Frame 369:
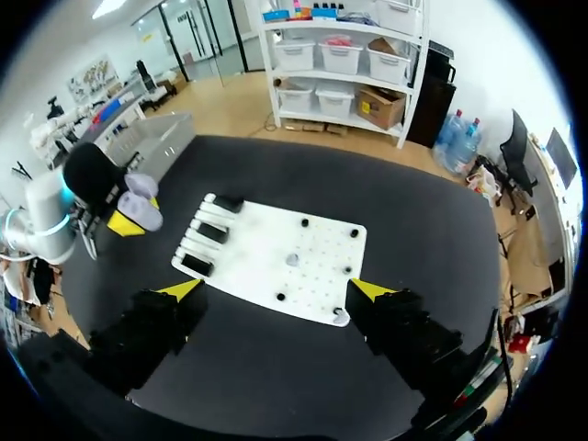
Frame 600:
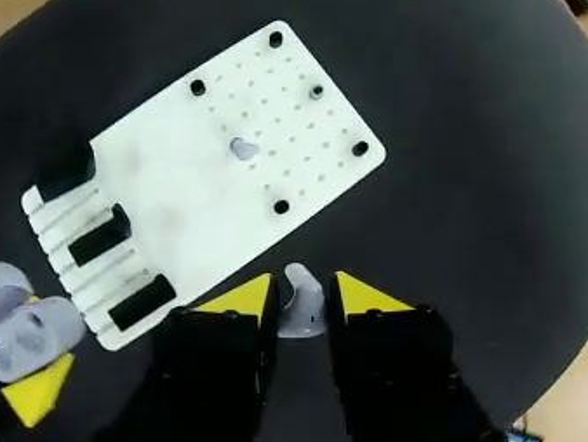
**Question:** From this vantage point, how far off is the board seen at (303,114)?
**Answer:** Around 29.5 centimeters

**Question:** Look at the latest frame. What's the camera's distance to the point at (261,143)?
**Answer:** Around 29.2 centimeters

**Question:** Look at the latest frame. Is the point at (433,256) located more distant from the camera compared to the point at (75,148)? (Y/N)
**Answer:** Y

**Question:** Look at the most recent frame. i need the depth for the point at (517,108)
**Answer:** Around 32.0 centimeters

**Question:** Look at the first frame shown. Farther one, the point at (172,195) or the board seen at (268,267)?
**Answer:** The point at (172,195)

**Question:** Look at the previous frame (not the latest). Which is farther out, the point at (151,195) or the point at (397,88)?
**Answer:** The point at (397,88)

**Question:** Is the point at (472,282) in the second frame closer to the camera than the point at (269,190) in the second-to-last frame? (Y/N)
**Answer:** Y

